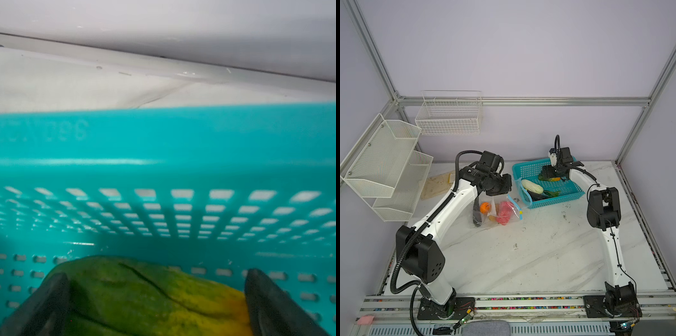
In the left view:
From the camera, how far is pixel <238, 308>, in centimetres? About 9.4 centimetres from the camera.
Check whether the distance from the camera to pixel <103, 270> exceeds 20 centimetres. no
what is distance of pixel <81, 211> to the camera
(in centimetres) Roughly 8.5 centimetres.
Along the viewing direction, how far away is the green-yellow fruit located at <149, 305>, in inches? Roughly 3.8 inches from the viewpoint.
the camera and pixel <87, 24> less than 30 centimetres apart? yes
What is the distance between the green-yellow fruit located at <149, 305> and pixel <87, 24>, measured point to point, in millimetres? roughly 182 millimetres
